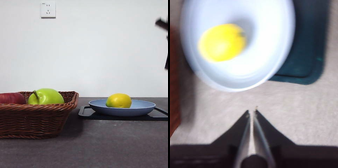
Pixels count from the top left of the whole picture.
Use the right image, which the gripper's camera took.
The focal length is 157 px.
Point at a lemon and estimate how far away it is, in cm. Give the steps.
Location: (221, 42)
Edges: (215, 26), (227, 60)
Size in pixels = √((227 - 215)² + (60 - 26)²) = 36 px
Actual size ≈ 5.0 cm
Distance = focal length × actual size / size in pixels = 157 × 5.0 / 36 = 21.8 cm
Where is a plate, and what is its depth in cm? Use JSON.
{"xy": [273, 42], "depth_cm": 23.3}
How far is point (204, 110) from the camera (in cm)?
33.3
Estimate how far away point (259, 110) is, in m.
0.275
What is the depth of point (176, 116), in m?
0.345
